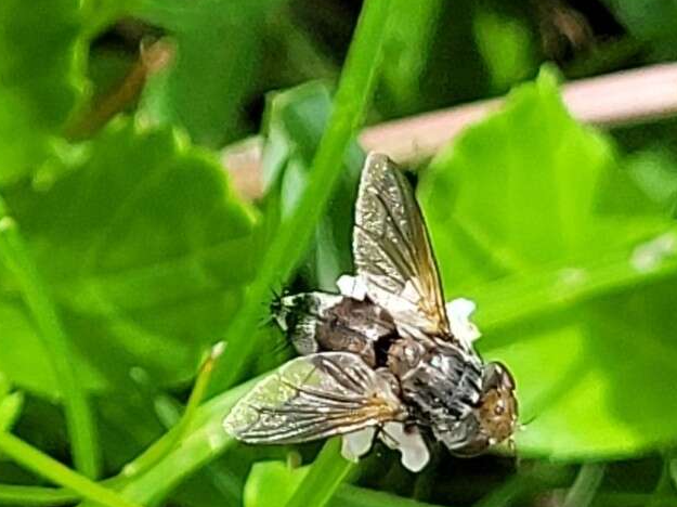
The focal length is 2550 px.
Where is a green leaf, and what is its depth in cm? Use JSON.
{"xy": [562, 231], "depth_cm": 8.5}
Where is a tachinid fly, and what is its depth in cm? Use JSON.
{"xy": [382, 349], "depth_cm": 8.5}
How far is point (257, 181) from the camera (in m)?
0.09
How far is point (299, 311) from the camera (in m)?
0.08
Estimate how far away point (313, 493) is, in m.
0.08
